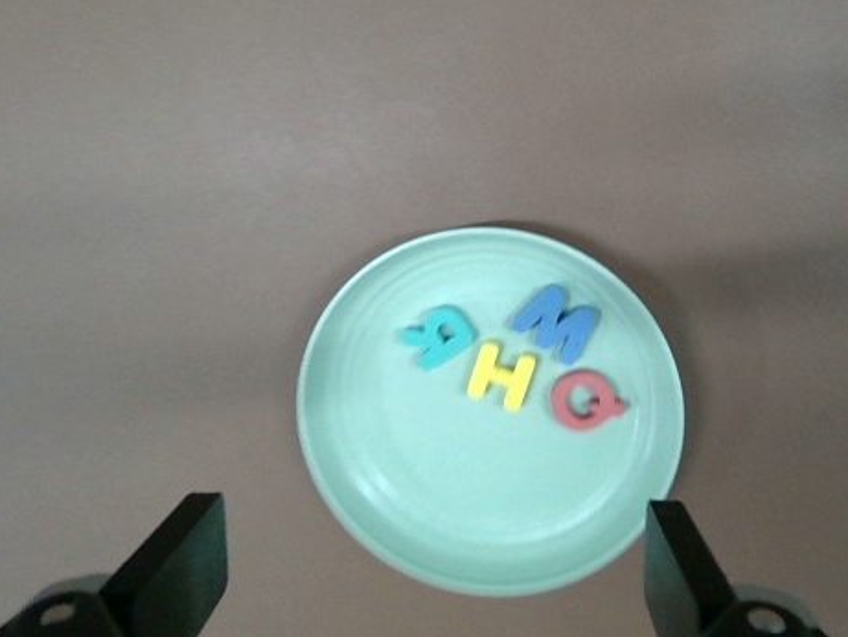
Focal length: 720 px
<question>Project the fingertip-to-mint green plate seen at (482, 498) vector onto the approach axis: how long is it?
Options: 11 centimeters | 23 centimeters</question>
<answer>23 centimeters</answer>
<question>How far must the arm move sideways so the gripper is aligned with the mint green plate in centimetres? A rough figure will do.</question>
<answer>Right: 1 centimeter.</answer>
